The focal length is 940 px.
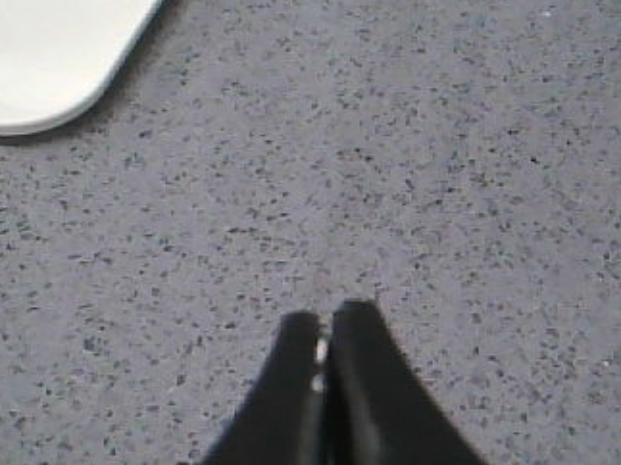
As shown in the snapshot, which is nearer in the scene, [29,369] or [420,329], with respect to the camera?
[29,369]

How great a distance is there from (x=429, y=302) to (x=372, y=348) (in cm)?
20.8

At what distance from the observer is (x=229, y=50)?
14.07 inches

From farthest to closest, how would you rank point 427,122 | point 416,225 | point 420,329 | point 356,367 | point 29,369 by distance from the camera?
point 427,122
point 416,225
point 420,329
point 29,369
point 356,367

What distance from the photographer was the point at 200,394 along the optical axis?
0.929 ft

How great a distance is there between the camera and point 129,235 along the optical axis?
0.309 m

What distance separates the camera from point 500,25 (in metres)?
0.381

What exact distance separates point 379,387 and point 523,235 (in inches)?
9.51

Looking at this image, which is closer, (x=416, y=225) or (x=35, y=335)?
(x=35, y=335)

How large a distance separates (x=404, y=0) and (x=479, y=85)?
5.2 centimetres

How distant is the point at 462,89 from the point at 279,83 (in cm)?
7.1

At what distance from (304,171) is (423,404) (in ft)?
0.795

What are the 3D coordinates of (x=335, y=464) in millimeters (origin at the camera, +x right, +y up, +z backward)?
(2, -22, -95)

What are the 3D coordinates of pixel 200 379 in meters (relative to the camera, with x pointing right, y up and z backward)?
(-0.032, -0.043, -0.285)

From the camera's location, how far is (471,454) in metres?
0.084

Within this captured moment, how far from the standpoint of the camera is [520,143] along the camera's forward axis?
0.348 meters

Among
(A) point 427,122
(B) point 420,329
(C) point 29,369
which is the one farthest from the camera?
(A) point 427,122

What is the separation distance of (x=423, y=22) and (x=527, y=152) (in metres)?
0.073

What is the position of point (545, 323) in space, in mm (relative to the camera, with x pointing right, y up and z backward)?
(75, -29, -308)

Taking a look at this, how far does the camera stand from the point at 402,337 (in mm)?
300

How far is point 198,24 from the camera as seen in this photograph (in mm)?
363

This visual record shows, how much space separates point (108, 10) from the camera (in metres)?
0.360

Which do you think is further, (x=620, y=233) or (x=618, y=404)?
(x=620, y=233)
